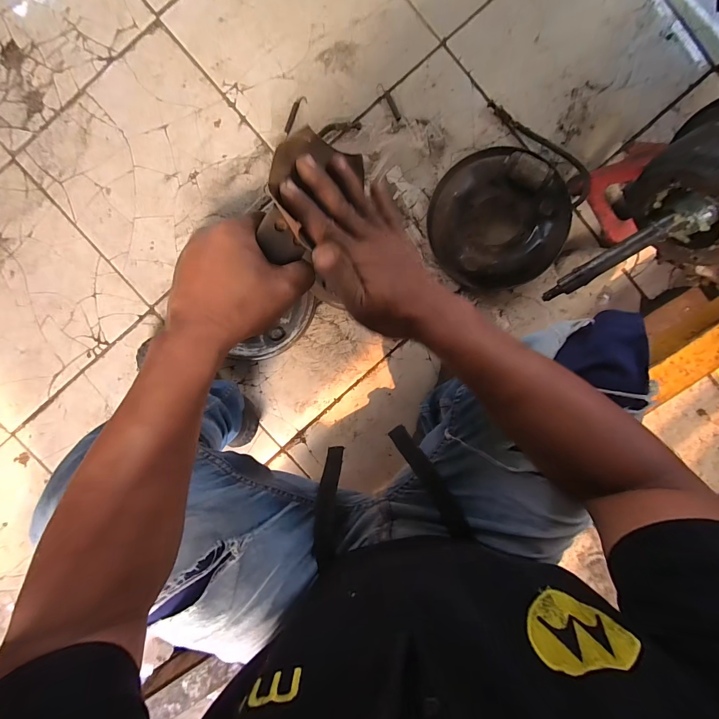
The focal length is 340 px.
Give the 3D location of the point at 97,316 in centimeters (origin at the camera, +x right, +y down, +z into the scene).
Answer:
(-55.7, -9.3, 72.1)

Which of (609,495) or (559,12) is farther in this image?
(559,12)

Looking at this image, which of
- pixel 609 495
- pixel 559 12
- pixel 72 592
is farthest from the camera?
pixel 559 12

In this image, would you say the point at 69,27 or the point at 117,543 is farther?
the point at 69,27

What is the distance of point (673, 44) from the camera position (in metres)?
0.676

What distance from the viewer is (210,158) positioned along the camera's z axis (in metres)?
0.684

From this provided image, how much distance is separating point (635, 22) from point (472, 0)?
1.079 ft

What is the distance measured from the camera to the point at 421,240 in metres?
0.718

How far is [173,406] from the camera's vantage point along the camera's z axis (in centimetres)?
22.6

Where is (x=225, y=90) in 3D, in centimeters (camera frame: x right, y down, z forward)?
(-26.8, -53.6, 65.9)

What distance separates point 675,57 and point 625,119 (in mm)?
149

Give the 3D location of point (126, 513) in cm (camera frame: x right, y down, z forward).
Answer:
(-15.0, 9.9, 22.5)

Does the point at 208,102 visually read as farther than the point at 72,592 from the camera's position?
Yes

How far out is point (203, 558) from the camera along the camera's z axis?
1.036 ft

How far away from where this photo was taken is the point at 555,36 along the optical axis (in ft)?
2.200

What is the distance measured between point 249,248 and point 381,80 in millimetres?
653

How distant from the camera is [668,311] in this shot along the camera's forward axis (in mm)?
795

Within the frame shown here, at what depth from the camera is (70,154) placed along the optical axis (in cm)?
67.3

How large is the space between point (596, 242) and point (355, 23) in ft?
2.170

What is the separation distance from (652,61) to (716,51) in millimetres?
127

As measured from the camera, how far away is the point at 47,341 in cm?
71.6

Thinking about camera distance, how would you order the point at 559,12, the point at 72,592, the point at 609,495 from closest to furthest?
the point at 72,592 → the point at 609,495 → the point at 559,12

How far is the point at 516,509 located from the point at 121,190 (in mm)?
884
